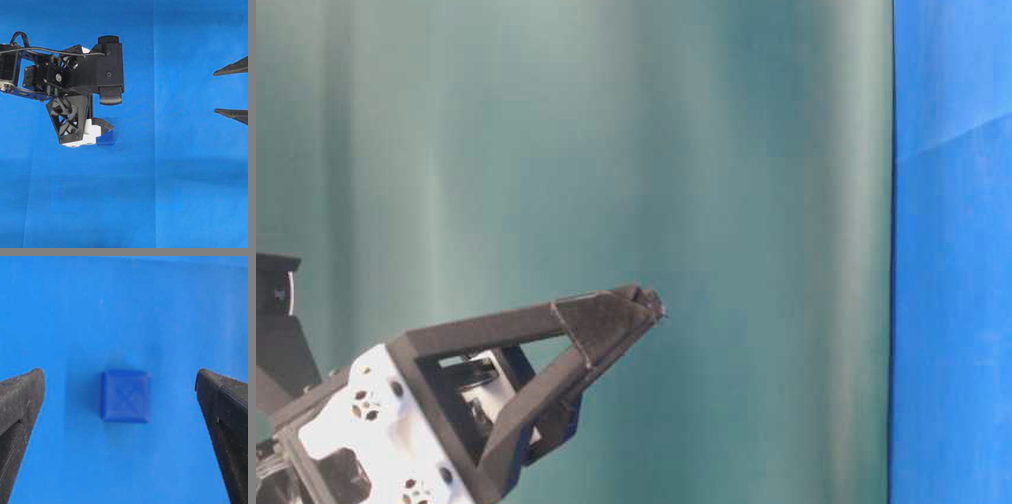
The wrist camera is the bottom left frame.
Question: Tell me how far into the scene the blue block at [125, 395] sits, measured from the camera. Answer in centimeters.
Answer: 32.8

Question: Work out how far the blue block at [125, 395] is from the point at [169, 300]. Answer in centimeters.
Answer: 9.7

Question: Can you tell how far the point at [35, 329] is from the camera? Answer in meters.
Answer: 0.360

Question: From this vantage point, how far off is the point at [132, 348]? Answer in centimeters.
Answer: 36.8

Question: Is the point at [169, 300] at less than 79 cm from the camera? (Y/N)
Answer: Y

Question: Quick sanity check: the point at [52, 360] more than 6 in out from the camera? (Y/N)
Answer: Y

